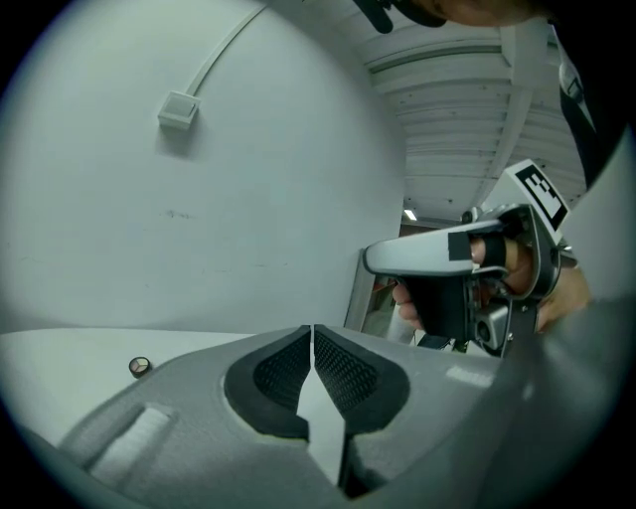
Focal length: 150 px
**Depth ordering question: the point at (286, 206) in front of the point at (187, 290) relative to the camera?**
No.

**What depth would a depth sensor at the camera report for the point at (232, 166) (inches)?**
14.4 inches.

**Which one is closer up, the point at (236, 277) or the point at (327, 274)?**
The point at (236, 277).

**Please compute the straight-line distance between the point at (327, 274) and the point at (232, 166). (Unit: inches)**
24.7 inches.

